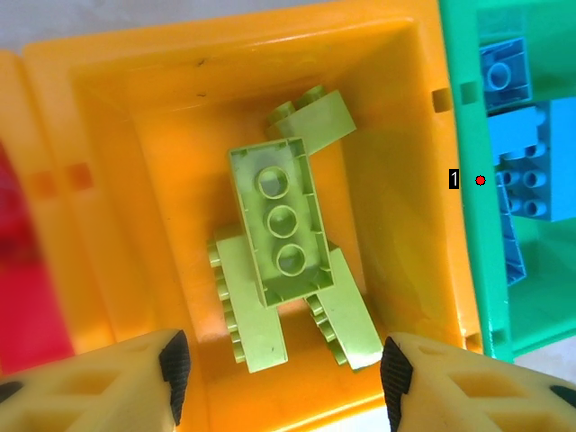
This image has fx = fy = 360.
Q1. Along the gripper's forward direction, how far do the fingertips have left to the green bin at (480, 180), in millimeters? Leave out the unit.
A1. 45

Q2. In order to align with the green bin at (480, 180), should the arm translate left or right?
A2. right

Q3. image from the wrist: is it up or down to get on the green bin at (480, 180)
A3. up

